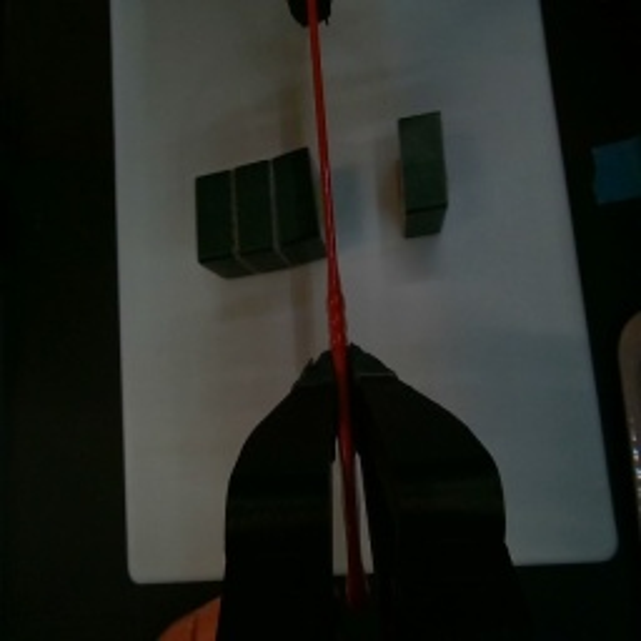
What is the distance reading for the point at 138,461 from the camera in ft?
0.807

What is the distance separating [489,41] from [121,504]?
306mm

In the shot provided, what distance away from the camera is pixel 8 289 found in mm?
279

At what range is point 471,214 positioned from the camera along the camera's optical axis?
21.7 centimetres

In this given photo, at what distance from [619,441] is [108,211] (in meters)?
0.321

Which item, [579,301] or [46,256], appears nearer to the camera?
[579,301]

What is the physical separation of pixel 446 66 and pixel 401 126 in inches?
2.48

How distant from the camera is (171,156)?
0.855 ft

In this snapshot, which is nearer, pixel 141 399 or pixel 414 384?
pixel 414 384

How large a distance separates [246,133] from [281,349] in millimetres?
107

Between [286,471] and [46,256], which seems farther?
[46,256]

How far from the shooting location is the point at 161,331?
251 mm

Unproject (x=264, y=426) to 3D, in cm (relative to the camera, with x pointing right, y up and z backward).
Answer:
(-1.3, -1.8, -8.9)

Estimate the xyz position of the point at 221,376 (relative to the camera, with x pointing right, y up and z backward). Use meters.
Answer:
(-0.062, -0.025, -0.239)

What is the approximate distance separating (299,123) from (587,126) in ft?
0.531

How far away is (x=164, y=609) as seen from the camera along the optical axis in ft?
0.767

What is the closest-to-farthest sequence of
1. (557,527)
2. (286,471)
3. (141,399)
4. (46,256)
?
1. (286,471)
2. (557,527)
3. (141,399)
4. (46,256)

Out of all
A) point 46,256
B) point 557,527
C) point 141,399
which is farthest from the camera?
point 46,256

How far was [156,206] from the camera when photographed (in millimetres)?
260

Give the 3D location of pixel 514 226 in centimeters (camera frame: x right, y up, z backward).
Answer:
(10.4, 3.9, -21.2)

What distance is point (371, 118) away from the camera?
0.768 feet

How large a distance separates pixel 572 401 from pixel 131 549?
0.262 m

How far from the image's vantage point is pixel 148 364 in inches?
9.86
